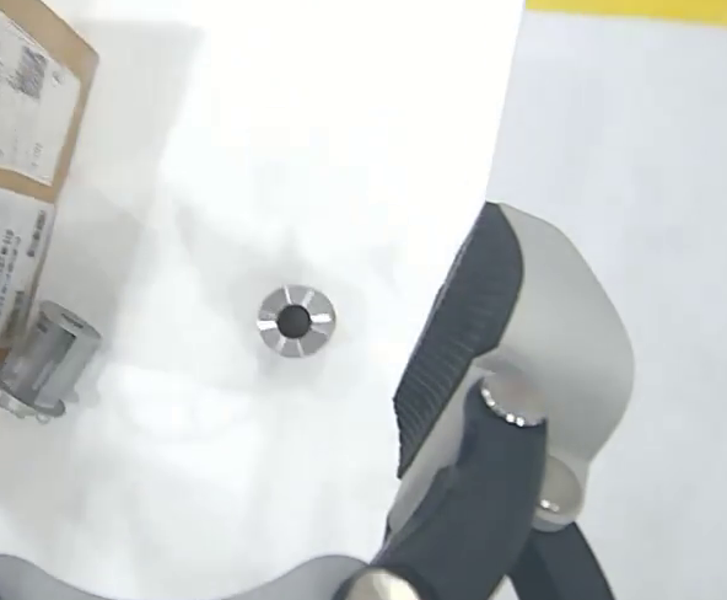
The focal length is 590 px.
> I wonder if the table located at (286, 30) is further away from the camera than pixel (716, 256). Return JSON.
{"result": false}
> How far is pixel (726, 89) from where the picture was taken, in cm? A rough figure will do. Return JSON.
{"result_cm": 89}
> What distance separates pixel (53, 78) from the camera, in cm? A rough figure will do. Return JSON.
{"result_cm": 33}
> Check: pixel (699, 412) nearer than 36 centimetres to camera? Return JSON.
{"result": false}
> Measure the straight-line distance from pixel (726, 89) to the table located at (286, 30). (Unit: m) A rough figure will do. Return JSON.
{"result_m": 0.75}
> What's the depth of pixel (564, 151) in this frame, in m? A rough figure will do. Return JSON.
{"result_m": 0.89}
